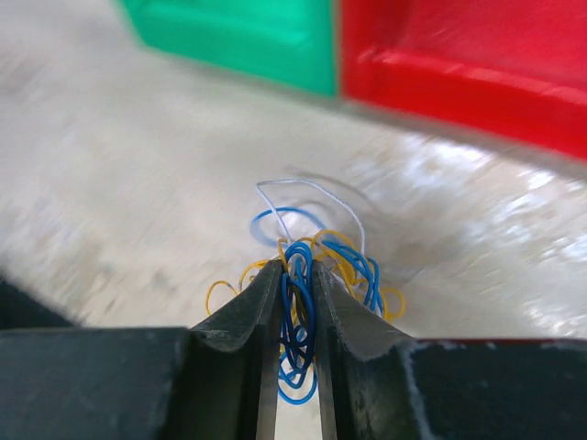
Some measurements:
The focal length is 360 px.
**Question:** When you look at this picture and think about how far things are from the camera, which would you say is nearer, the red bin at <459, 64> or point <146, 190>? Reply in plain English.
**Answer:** Measured from the camera, the closer of the red bin at <459, 64> and point <146, 190> is the red bin at <459, 64>.

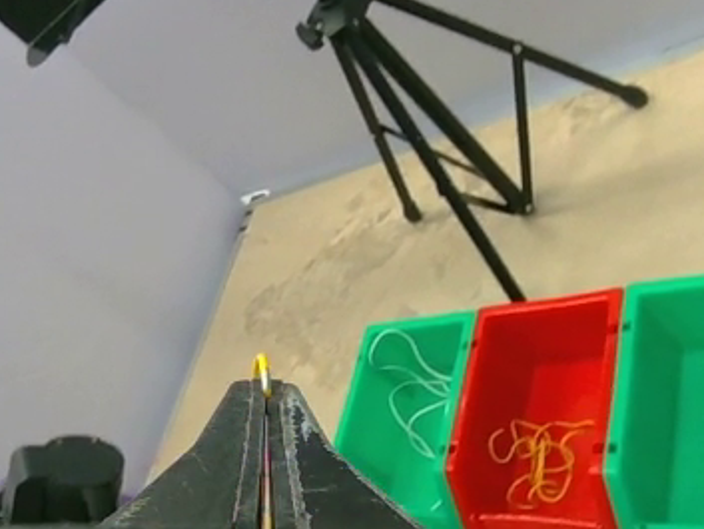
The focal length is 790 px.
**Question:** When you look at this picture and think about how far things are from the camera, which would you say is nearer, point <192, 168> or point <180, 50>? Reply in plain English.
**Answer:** Measured from the camera, the closer of point <192, 168> and point <180, 50> is point <180, 50>.

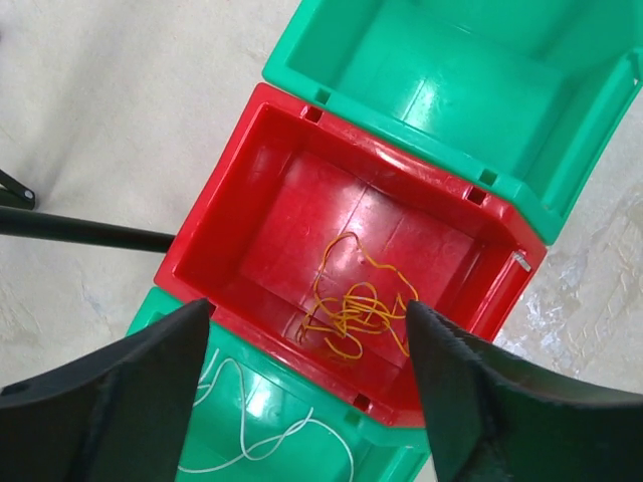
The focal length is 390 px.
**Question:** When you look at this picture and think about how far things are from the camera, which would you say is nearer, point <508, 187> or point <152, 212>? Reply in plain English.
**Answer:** Measured from the camera, the closer of point <508, 187> and point <152, 212> is point <508, 187>.

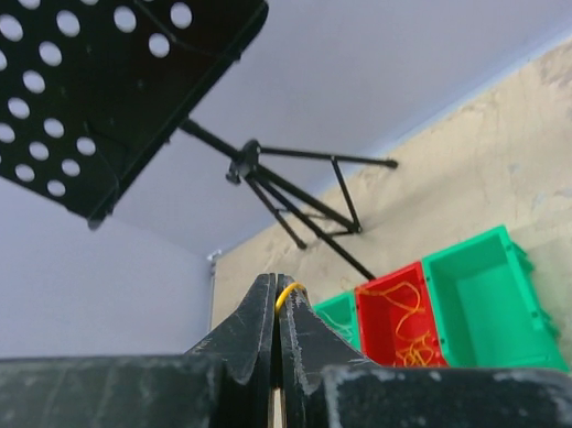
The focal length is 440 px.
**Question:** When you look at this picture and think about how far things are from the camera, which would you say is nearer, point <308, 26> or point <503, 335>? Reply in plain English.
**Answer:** Measured from the camera, the closer of point <308, 26> and point <503, 335> is point <503, 335>.

